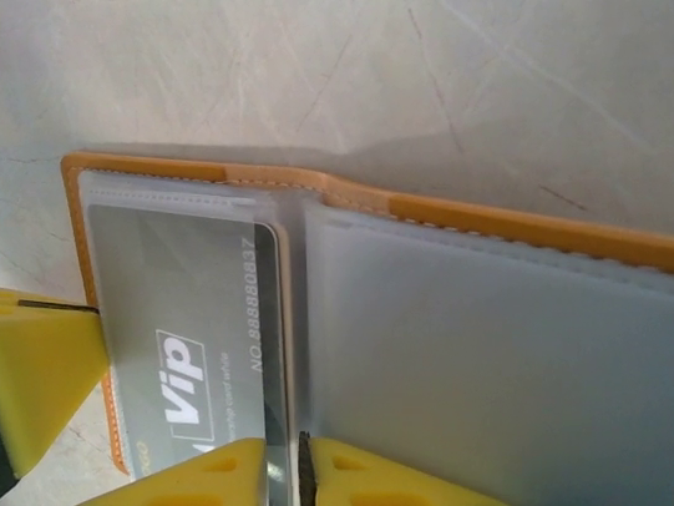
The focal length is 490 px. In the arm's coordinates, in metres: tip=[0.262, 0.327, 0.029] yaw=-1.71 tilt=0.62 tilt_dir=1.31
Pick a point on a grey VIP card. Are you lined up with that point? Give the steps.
Grey VIP card: pixel (196, 339)
Going straight down, the gripper lands at: (284, 462)
Gap right in the image ≈ -0.021 m
Gap up in the image ≈ 0.020 m
Image right, in the arm's axes = (cos(yaw), sin(yaw)) = (cos(-1.71), sin(-1.71)) = (-0.139, -0.990)
Image up, in the arm's axes = (-sin(yaw), cos(yaw)) = (0.990, -0.139)
Move = gap right · image right + gap up · image up = -0.021 · (-0.139, -0.990) + 0.020 · (0.990, -0.139) = (0.023, 0.018) m
Target = tip + move = (0.262, 0.327) + (0.023, 0.018) = (0.285, 0.345) m
Distance to move = √(0.023² + 0.018²) = 0.029 m
Lined up (within 0.02 m)? 0.029 ≥ 0.02, so no
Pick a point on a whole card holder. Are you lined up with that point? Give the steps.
Whole card holder: pixel (482, 221)
Going straight down, the gripper lands at: (284, 462)
Gap right in the image ≈ 0.026 m
Gap up in the image ≈ 0.047 m
Image right, in the arm's axes = (cos(yaw), sin(yaw)) = (cos(-1.71), sin(-1.71)) = (-0.139, -0.990)
Image up, in the arm's axes = (-sin(yaw), cos(yaw)) = (0.990, -0.139)
Move = gap right · image right + gap up · image up = 0.026 · (-0.139, -0.990) + 0.047 · (0.990, -0.139) = (0.043, -0.032) m
Target = tip + move = (0.262, 0.327) + (0.043, -0.032) = (0.305, 0.295) m
Distance to move = √(0.043² + (-0.032)²) = 0.054 m
Lined up (within 0.02 m)? 0.054 ≥ 0.02, so no
